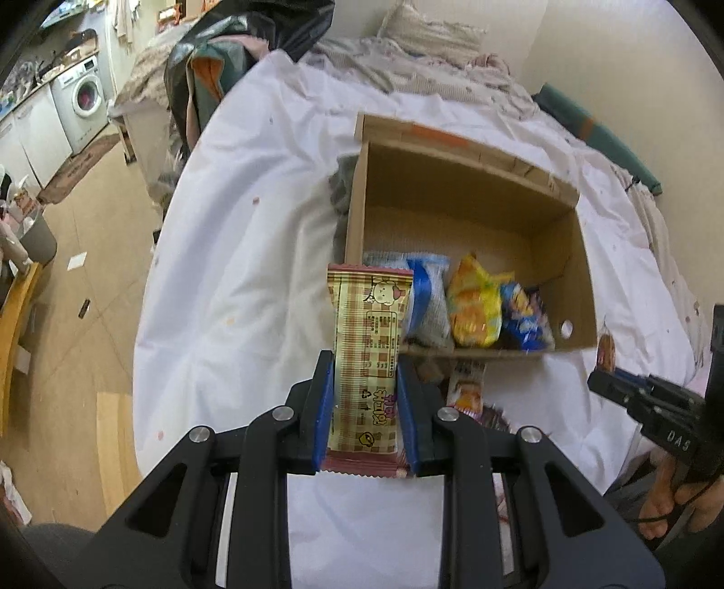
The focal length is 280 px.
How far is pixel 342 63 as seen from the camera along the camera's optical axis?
27.99 inches

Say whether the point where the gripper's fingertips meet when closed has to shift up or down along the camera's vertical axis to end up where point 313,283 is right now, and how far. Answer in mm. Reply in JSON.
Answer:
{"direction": "up", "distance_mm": 42}

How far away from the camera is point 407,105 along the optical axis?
0.672 meters

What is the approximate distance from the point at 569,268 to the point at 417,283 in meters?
0.219

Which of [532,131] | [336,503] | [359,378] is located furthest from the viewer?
[532,131]

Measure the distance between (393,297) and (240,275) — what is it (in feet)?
0.749

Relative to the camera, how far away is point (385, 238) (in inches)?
12.60

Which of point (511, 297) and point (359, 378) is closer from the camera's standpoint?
point (359, 378)

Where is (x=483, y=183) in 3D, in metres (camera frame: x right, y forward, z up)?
(0.132, 0.269, 0.117)

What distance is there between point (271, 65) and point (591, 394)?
787 millimetres

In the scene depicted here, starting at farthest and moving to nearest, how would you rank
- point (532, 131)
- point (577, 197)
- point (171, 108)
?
1. point (532, 131)
2. point (171, 108)
3. point (577, 197)

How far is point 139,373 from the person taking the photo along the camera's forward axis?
21.3cm

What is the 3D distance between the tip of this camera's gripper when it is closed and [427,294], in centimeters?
13.6

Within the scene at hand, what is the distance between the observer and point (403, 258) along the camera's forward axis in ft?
0.919

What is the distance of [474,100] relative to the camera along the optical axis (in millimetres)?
718

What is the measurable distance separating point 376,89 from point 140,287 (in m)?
1.043

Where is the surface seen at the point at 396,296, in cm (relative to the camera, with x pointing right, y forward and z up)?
(1.4, 12.2, -0.3)

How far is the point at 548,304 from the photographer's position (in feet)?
1.050

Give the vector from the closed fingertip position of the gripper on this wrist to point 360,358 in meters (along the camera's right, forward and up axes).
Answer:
(-0.001, -0.016, 0.006)

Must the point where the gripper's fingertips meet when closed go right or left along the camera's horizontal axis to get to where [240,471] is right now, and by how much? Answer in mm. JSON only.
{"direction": "left", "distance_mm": 30}

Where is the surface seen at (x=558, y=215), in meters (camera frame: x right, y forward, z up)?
(0.259, 0.297, 0.100)

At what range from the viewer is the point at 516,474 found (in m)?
0.059

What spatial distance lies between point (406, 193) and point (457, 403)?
0.228 m

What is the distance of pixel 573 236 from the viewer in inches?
10.95

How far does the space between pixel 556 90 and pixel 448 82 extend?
3.031ft

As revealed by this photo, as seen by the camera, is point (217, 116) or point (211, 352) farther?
point (217, 116)
